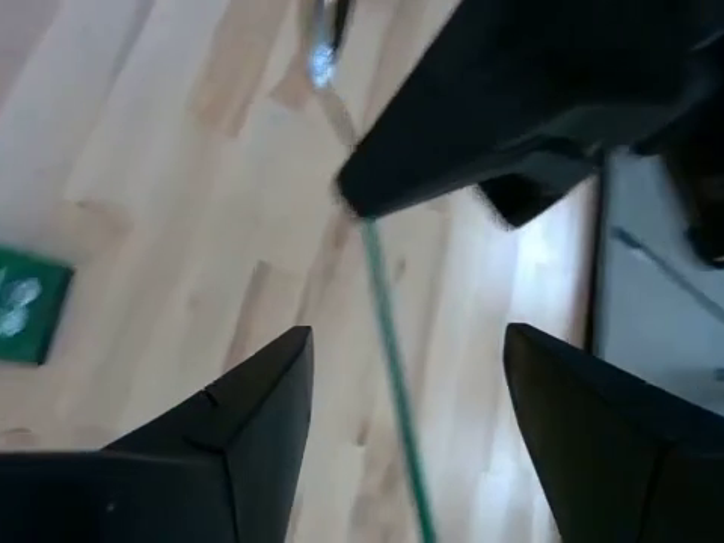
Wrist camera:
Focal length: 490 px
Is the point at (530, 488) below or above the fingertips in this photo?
Below.

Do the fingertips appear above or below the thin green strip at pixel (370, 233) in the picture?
Below.

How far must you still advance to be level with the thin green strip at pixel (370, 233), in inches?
Around 12.5 in.

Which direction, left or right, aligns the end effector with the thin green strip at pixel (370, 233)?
Left.

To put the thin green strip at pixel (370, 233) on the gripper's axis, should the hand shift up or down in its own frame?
Down.

